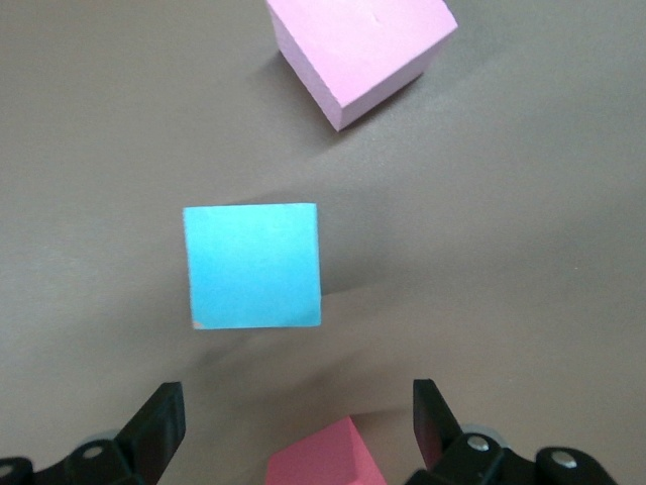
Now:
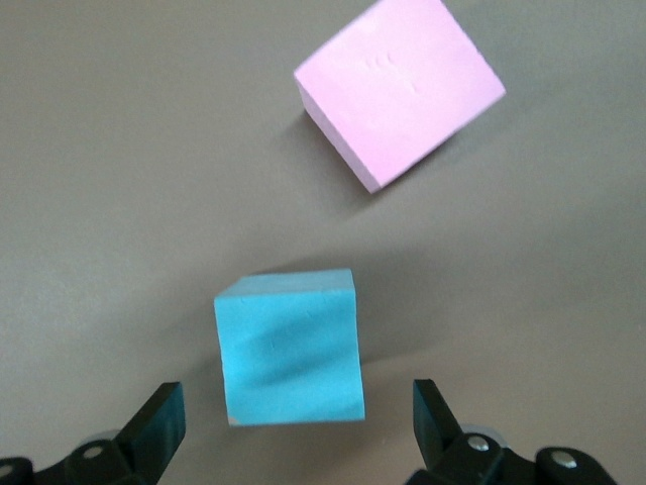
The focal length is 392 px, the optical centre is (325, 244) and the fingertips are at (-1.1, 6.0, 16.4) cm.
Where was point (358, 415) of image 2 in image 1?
[314, 323]
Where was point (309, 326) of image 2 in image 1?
[272, 235]
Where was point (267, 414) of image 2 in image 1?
[230, 320]
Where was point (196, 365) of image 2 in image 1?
[168, 288]
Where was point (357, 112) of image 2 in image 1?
[323, 37]
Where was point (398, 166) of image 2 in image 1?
[359, 89]
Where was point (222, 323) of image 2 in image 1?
[190, 229]
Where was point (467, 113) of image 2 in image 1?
[424, 44]
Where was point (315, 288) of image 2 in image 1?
[278, 203]
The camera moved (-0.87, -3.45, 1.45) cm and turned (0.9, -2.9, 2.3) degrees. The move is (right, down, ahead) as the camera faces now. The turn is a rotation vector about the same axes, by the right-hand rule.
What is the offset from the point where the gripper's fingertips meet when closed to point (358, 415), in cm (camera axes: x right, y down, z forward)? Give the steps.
Match in image 1: (314, 323)
Lens distortion: small
Corrected for the turn = (314, 323) rotated by (-0.9, 2.9, -2.3) degrees = (337, 329)
Disparity in y = 329 - 415 = -86 px
Pixels from centre = 329 - 244 = 85 px
Depth = (focal length * move down - pixels from centre * move ahead) / disparity = (392 * (-3.45) - 85 * 1.45) / (-86) = (-1352.4 - 123.25) / (-86) = -1475.65 / (-86) = 17.2 cm
Right of the camera = (x - centre x) * depth / focal length = (358 - 325) * 17.2 / 392 = 1.4 cm
Down from the camera = (y - centre y) * depth / focal length = (415 - 244) * 17.2 / 392 = 7.5 cm
From the fingertips = (right, down, depth) - fingertips = (1.4, 7.5, 17.2) - (-1.1, 6.0, 16.4) = (2.5, 1.5, 0.8) cm
Between the fingers? maybe
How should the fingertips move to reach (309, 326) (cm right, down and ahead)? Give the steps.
Match in image 1: (272, 235)
Lens distortion: small
Corrected for the turn = (272, 235) rotated by (-0.9, 2.9, -2.3) degrees = (292, 243)
Disparity in y = 243 - 326 = -83 px
Pixels from centre = 243 - 244 = -1 px
Depth = (focal length * move down - pixels from centre * move ahead) / disparity = (392 * (-3.45) - (-1) * 1.45) / (-83) = (-1352.4 - (-1.45)) / (-83) = -1350.95 / (-83) = 16.3 cm
Right of the camera = (x - centre x) * depth / focal length = (309 - 325) * 16.3 / 392 = -0.7 cm
Down from the camera = (y - centre y) * depth / focal length = (326 - 244) * 16.3 / 392 = 3.4 cm
From the fingertips = (right, down, depth) - fingertips = (-0.7, 3.4, 16.3) - (-1.1, 6.0, 16.4) = (0.4, -2.6, -0.1) cm
Between the fingers? no
